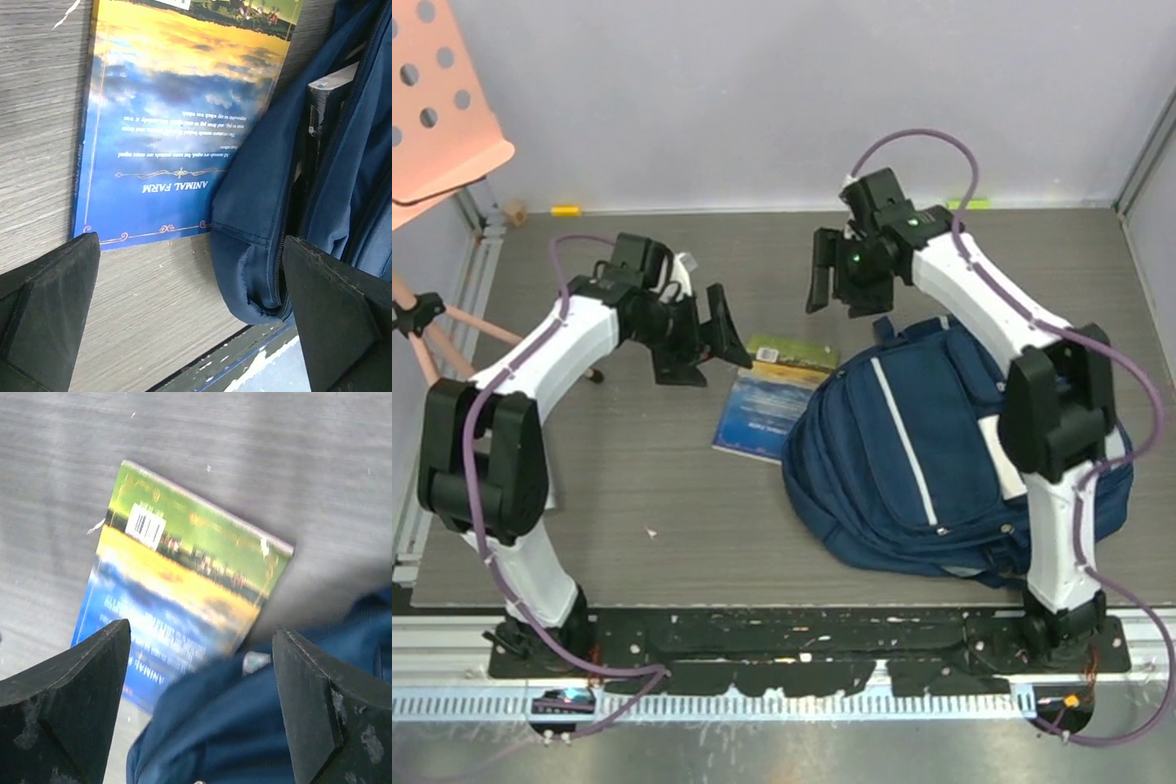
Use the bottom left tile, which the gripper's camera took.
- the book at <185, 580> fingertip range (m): 0.132
